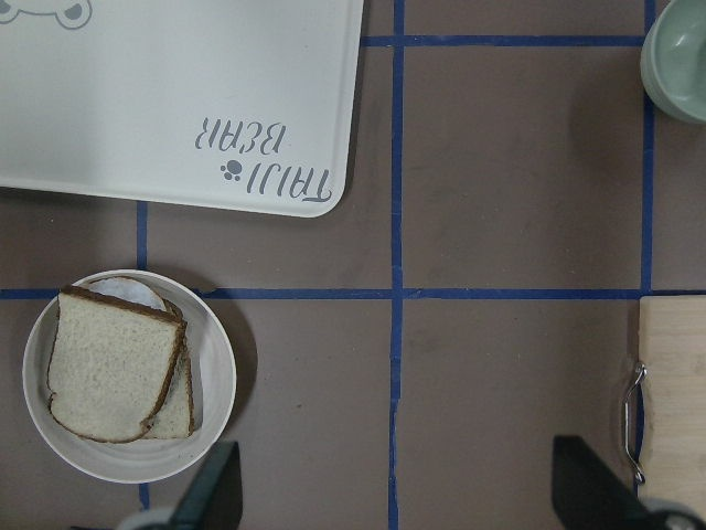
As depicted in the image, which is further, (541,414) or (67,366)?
(541,414)

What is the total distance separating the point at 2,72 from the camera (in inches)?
18.94

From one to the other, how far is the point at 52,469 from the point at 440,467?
0.382 m

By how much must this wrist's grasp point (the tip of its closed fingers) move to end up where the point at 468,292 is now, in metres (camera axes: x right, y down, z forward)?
(0.095, -0.032, 0.326)

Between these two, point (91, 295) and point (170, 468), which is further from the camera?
point (170, 468)

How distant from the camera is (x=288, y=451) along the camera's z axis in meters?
0.496

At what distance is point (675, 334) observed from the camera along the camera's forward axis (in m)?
0.472

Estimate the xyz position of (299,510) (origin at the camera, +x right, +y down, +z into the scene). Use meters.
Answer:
(-0.054, 0.239, 0.498)

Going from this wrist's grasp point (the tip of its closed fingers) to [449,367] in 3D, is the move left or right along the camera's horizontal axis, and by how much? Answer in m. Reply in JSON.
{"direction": "right", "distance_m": 0.078}

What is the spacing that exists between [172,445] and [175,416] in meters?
0.036

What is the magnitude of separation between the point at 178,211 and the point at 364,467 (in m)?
0.303

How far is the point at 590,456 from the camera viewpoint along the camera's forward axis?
0.427 ft

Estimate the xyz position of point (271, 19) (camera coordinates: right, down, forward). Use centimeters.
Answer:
(-7.7, -22.8, 47.6)

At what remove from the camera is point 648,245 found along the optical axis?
1.579ft

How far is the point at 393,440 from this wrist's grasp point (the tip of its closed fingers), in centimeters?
35.2

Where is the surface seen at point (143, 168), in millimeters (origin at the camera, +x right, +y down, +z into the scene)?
(-199, -91, 484)

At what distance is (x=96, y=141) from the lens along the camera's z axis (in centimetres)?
48.3

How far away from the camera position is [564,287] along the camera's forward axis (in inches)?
19.07

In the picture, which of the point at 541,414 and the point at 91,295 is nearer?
the point at 91,295

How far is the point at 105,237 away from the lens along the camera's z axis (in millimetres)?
490

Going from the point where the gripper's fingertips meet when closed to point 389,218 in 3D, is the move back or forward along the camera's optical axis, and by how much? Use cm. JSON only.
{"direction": "forward", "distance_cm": 32.4}

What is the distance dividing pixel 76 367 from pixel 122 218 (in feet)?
0.467

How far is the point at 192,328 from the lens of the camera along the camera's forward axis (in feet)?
1.615

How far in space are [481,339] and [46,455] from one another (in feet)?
1.448

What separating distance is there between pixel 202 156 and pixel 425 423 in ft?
1.084
